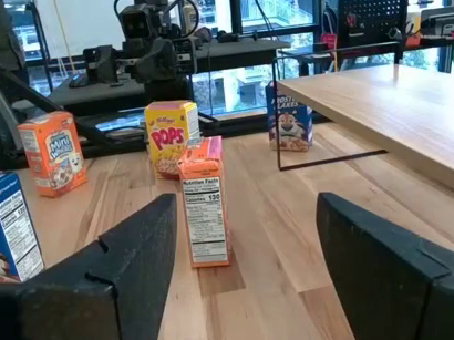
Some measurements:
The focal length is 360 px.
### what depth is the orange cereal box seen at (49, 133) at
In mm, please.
It's 559 millimeters away.

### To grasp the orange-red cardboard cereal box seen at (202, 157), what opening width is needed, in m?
Just about 0.039 meters.

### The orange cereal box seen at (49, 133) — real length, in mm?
My estimate is 127 millimeters.

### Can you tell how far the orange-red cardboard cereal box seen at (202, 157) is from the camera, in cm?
The depth is 34.6 centimeters.

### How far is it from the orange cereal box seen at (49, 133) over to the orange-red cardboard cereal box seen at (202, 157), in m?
Straight line: 0.328 meters.

